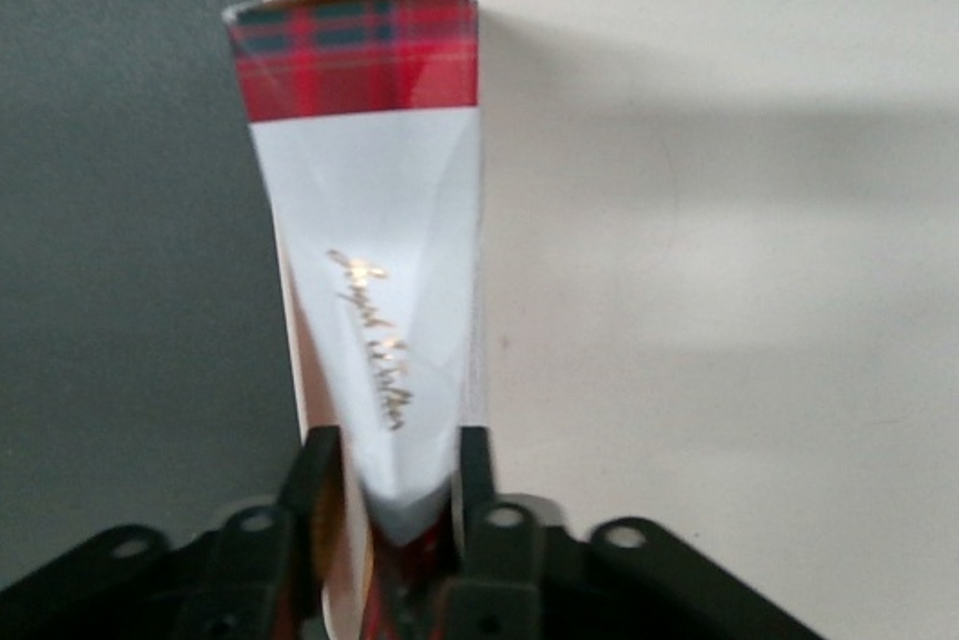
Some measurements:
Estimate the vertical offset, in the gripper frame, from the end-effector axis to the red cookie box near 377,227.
Up: 2.3 inches.
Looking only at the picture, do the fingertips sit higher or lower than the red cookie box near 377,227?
Lower.
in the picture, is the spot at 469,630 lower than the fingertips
Yes.
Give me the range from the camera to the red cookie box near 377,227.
Approximately 5.0 inches.
